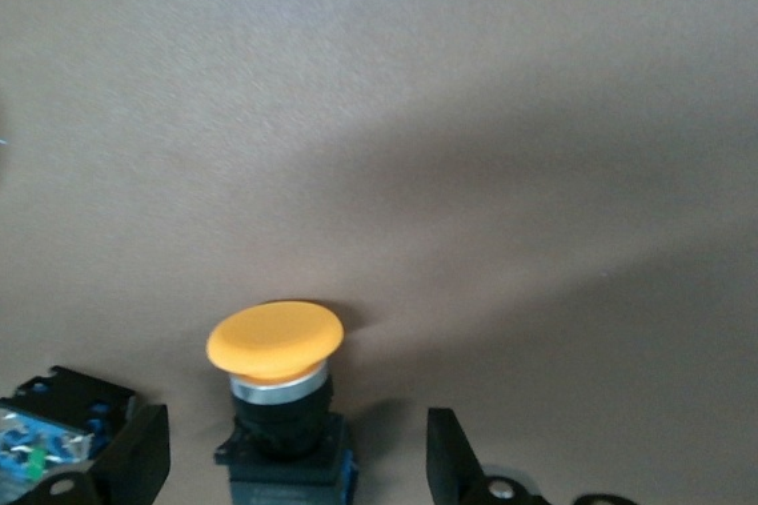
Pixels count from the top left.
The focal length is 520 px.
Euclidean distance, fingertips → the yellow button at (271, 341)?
0.038 meters.

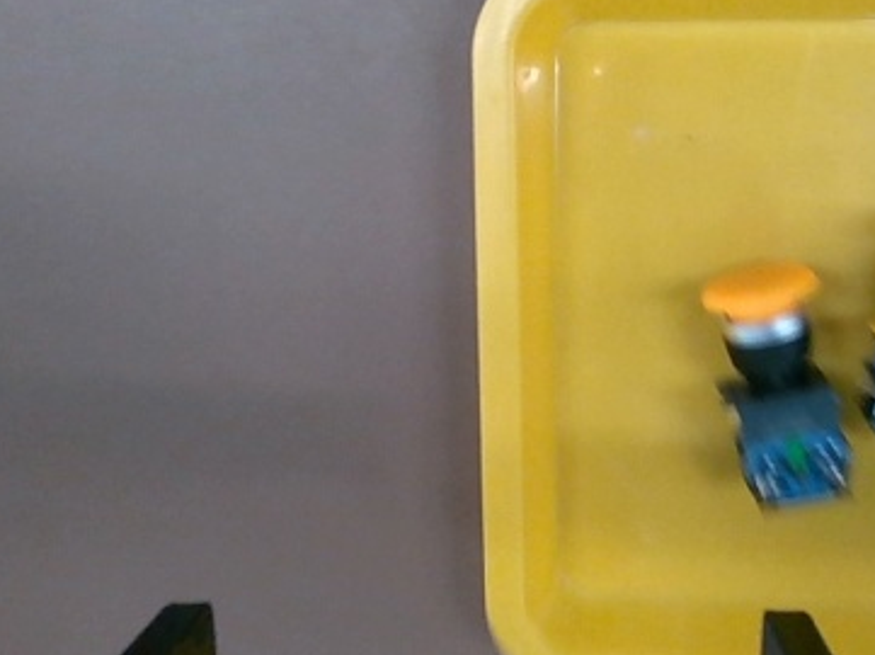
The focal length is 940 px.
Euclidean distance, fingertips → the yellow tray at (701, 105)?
0.214 meters.

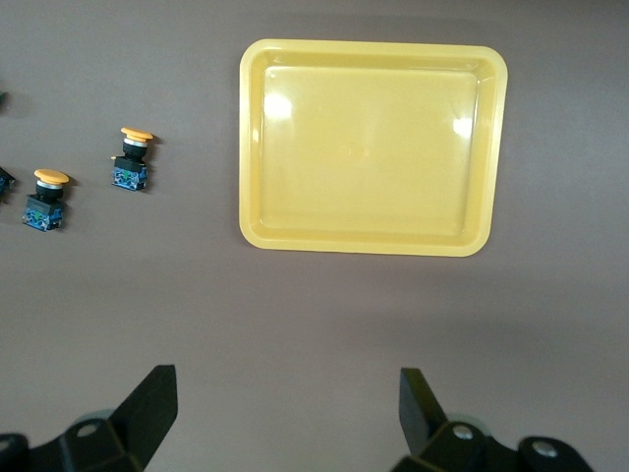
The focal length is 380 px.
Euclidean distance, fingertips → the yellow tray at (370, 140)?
0.405 meters.

